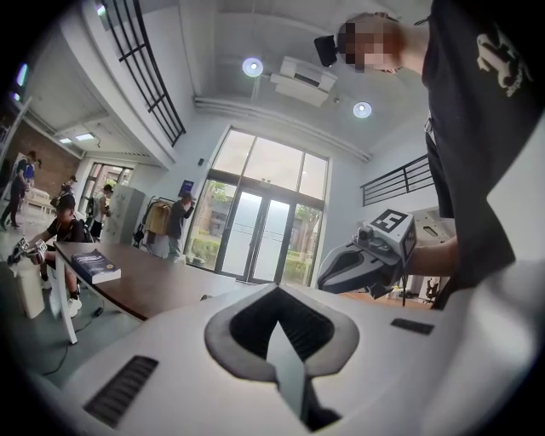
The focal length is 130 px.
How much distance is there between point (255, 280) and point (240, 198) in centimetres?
218.5

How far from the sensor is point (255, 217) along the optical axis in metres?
3.371

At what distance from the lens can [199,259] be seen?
2968mm

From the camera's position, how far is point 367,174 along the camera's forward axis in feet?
12.338

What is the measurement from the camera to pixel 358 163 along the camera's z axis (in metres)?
4.059

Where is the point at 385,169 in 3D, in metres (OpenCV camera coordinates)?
(3.337, -1.525, 3.071)

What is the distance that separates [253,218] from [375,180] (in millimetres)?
3882

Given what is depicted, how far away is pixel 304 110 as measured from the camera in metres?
3.305

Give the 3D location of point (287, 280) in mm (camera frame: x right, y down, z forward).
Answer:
(319, 1631, 3258)

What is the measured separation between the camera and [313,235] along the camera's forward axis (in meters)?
3.566

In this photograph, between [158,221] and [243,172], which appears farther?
[243,172]

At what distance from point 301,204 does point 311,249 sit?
4.234 feet

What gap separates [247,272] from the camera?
10.157ft

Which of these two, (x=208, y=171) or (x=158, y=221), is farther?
(x=208, y=171)

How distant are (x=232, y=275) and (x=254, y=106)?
484.8cm

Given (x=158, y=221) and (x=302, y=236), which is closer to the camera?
(x=158, y=221)

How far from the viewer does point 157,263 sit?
2.543 ft
